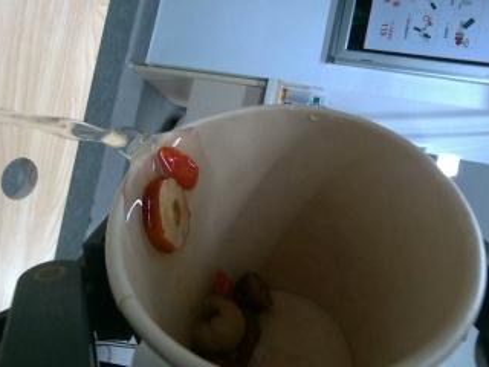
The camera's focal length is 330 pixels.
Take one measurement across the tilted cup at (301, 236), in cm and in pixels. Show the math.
Real size: about 7.9 cm
Edge pixels: (106, 236), (480, 236)
Size in pixels = 480 - 106 = 374 px
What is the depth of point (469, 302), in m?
0.061
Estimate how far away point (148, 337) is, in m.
0.057
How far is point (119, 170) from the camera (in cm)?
164.5
